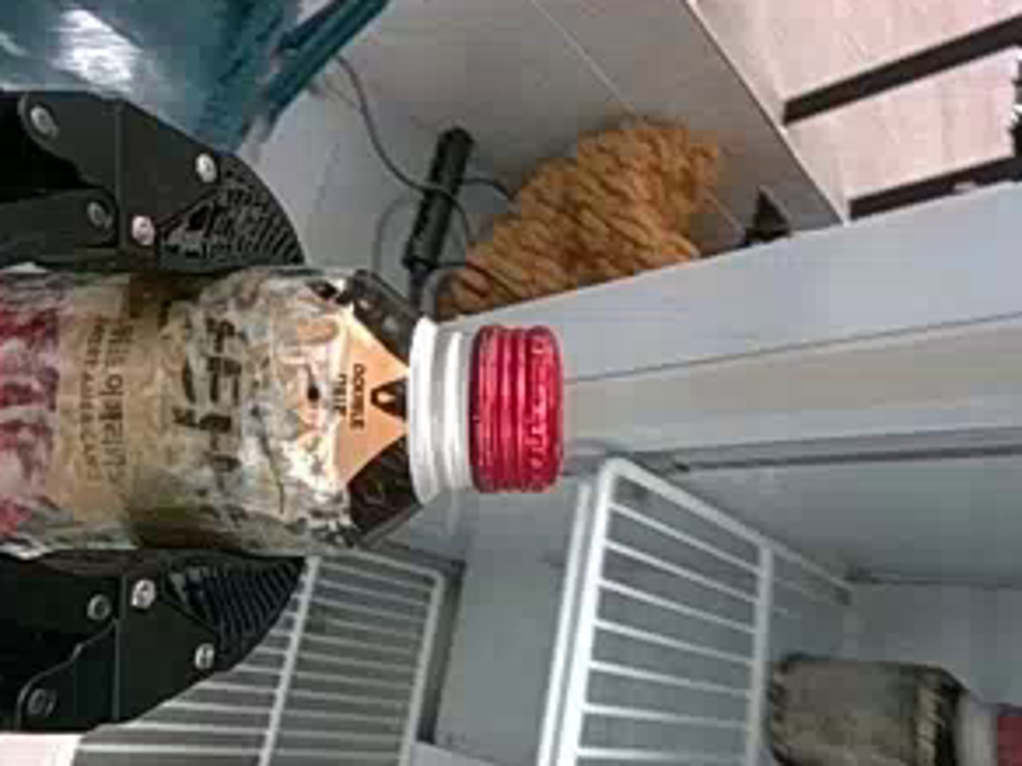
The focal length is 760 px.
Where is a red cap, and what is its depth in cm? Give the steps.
Pixel: (516, 452)
Edge pixels: (516, 330), (516, 487)
Apparent size = 487 - 330 = 157 px
Actual size ≈ 2.8 cm
Depth = focal length × actual size / apparent size = 760 × 2.8 / 157 = 13.6 cm
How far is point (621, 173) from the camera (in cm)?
110.7
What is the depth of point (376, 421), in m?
0.13
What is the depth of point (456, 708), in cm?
78.9
